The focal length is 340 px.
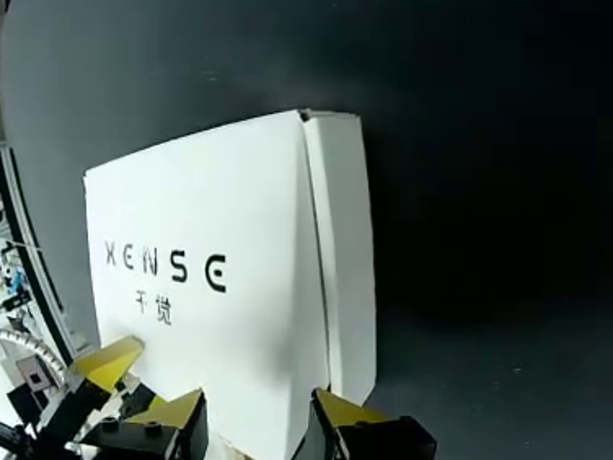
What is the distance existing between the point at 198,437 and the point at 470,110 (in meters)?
0.145

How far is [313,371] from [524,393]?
103 mm

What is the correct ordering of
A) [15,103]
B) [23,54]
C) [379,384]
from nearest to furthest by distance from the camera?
[379,384], [23,54], [15,103]

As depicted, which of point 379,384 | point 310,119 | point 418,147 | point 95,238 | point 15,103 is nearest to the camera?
point 310,119

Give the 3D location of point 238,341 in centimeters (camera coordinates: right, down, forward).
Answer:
(-2.7, 4.4, 13.0)

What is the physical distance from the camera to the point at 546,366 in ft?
0.378

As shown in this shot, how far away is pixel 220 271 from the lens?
13.1cm

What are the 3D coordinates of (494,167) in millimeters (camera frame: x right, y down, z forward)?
(70, -25, 112)

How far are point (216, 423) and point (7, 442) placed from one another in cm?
12.3

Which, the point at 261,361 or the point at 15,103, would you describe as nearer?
the point at 261,361

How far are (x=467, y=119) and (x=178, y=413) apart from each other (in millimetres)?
138

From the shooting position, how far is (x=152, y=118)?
0.692 ft

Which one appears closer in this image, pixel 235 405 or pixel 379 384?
pixel 235 405

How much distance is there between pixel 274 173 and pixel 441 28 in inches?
3.33

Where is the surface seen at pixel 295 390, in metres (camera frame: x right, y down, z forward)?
(-0.003, 0.061, 0.121)

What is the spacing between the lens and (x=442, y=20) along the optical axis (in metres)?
0.104

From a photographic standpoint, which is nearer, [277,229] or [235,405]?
[277,229]

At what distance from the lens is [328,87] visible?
14.0 cm

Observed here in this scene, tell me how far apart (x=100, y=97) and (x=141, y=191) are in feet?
0.522

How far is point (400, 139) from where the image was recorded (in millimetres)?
130

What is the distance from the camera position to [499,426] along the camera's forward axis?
134 mm

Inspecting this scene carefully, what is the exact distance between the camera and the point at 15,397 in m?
1.950

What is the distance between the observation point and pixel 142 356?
0.181 m
